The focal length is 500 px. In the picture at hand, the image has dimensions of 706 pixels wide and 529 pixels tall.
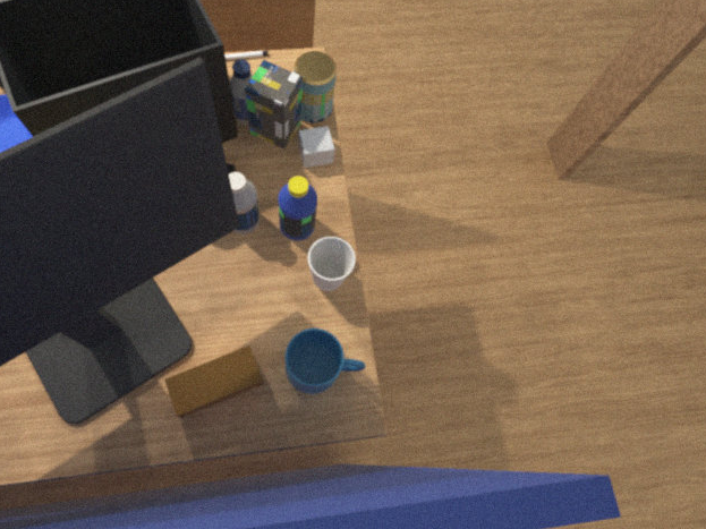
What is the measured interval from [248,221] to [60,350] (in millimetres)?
356

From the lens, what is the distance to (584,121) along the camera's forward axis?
187.7 centimetres

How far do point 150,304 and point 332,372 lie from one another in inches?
12.37

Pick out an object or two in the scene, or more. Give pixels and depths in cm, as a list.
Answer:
- monitor [51, 256]: 49.3 cm
- mug [316, 360]: 78.8 cm
- can [316, 85]: 86.5 cm

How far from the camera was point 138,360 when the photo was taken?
0.748 metres

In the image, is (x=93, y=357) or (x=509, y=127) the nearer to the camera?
(x=93, y=357)

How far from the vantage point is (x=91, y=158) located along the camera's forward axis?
423 mm

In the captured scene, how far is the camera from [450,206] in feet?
6.426

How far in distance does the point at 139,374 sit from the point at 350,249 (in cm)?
37.9

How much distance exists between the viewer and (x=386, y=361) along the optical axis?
5.575 ft

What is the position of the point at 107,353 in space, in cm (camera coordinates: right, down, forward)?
(-38.3, 13.9, 74.6)

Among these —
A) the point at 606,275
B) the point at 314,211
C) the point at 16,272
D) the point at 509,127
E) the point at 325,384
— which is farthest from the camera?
the point at 509,127

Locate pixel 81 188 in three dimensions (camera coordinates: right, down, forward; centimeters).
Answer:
(-24.9, -6.9, 44.4)

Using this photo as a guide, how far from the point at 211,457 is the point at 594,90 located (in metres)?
1.754

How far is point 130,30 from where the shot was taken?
855mm

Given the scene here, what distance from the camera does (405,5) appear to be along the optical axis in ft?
7.629

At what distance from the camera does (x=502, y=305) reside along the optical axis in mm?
1830
